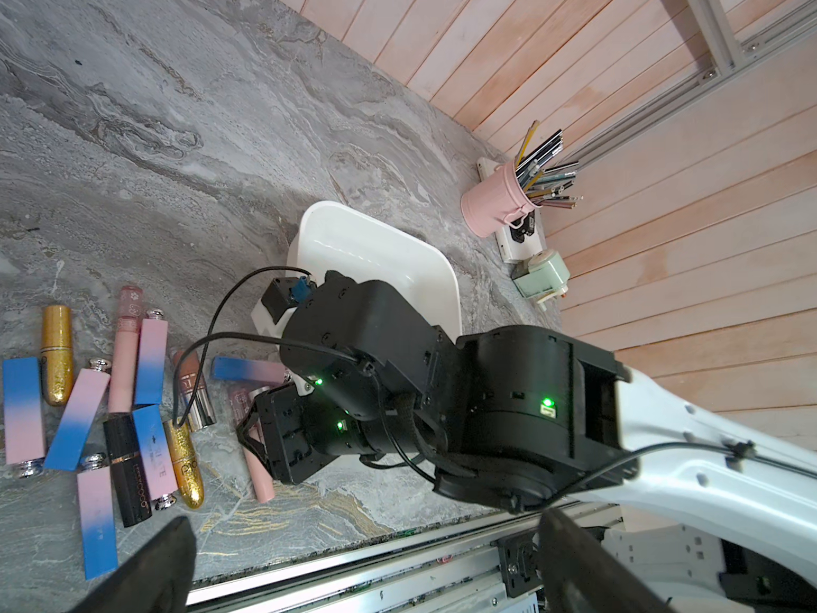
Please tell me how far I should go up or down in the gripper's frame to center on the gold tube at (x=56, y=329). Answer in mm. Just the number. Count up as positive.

-39

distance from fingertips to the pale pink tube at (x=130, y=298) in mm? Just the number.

304

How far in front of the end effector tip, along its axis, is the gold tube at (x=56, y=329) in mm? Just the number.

183

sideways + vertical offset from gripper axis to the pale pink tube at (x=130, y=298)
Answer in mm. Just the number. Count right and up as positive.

-204, -32

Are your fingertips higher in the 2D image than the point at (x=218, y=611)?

yes

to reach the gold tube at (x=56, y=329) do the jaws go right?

no

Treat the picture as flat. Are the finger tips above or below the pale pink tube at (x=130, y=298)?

below

